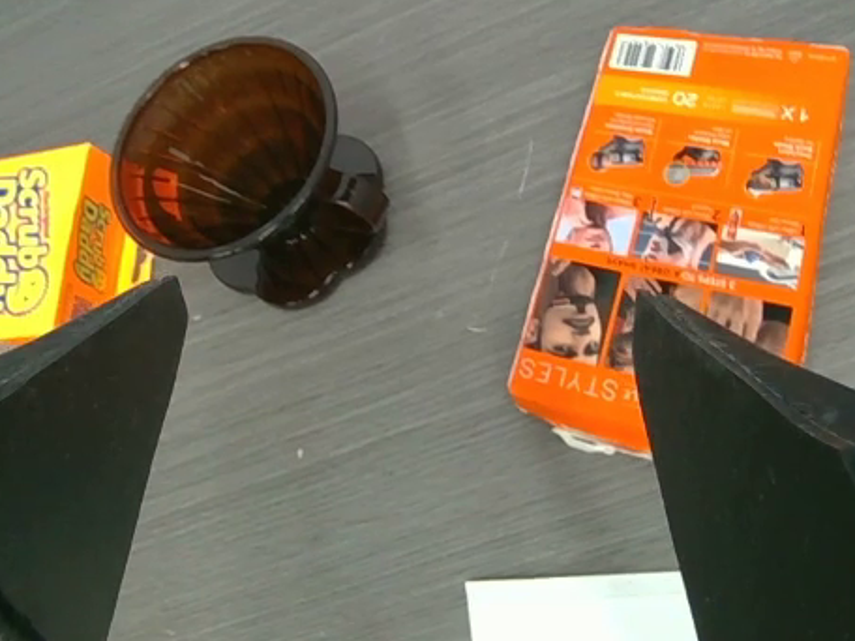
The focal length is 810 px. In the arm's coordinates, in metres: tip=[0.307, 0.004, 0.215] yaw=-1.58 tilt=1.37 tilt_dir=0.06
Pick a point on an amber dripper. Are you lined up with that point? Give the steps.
Amber dripper: pixel (252, 193)
Where the gripper would land if lowered vertically: (578, 480)
Error right in the image ≈ -0.143 m
Error up in the image ≈ 0.139 m
Image right, in the arm's axes = (cos(yaw), sin(yaw)) = (cos(-1.58), sin(-1.58)) = (-0.009, -1.000)
Image up, in the arm's axes = (-sin(yaw), cos(yaw)) = (1.000, -0.009)
Move = error right · image right + error up · image up = -0.143 · (-0.009, -1.000) + 0.139 · (1.000, -0.009) = (0.140, 0.142) m
Goal = tip + move = (0.307, 0.004) + (0.140, 0.142) = (0.447, 0.146) m
Distance to move = √(0.140² + 0.142²) = 0.199 m
Lined up (within 0.02 m)? 0.199 ≥ 0.02, so no
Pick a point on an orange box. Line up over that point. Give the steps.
Orange box: pixel (692, 203)
Where the gripper would land if lowered vertically: (578, 480)
Error right in the image ≈ 0.059 m
Error up in the image ≈ 0.101 m
Image right, in the arm's axes = (cos(yaw), sin(yaw)) = (cos(-1.58), sin(-1.58)) = (-0.009, -1.000)
Image up, in the arm's axes = (-sin(yaw), cos(yaw)) = (1.000, -0.009)
Move = error right · image right + error up · image up = 0.059 · (-0.009, -1.000) + 0.101 · (1.000, -0.009) = (0.100, -0.060) m
Goal = tip + move = (0.307, 0.004) + (0.100, -0.060) = (0.407, -0.056) m
Distance to move = √(0.100² + (-0.060)²) = 0.117 m
Lined up before the move (within 0.02 m)? 0.117 ≥ 0.02, so no
